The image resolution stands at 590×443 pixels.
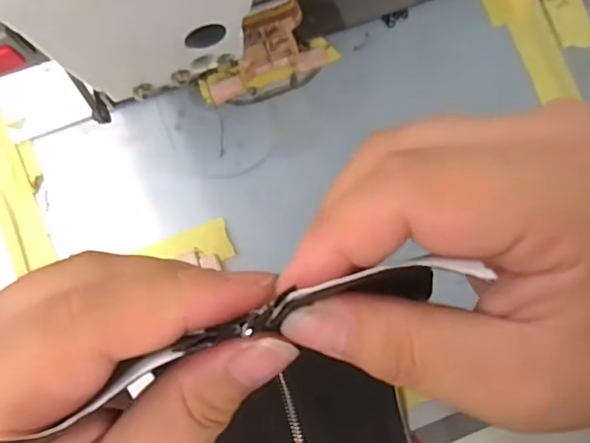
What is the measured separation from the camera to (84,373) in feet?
0.421

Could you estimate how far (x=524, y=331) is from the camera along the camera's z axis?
137mm

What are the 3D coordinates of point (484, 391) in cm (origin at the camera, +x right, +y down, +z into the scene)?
(4.8, 4.3, 13.7)

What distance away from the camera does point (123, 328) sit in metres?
0.131

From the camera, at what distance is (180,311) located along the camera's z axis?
5.29 inches

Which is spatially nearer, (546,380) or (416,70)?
(546,380)

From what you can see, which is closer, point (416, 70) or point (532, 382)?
point (532, 382)

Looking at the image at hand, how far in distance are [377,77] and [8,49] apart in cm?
21.7

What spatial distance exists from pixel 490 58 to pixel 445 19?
0.038 metres

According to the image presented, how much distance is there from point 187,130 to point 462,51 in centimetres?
18.0

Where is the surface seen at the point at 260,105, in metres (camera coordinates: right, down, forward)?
(-0.020, -0.071, 0.354)

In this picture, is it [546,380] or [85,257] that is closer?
[546,380]

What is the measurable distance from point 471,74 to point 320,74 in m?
0.096

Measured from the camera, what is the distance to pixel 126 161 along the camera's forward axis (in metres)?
0.353

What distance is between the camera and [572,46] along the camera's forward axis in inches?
13.97

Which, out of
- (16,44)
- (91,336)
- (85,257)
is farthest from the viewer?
(16,44)

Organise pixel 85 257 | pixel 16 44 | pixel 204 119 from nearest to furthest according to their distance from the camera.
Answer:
pixel 85 257 < pixel 16 44 < pixel 204 119

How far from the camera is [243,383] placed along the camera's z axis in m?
0.152

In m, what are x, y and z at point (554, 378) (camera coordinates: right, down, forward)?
(0.064, 0.039, 0.133)

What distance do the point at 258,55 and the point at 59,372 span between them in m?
0.242

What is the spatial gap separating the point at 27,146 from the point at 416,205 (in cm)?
29.4

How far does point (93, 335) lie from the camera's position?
129mm

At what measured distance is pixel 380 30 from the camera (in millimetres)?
361
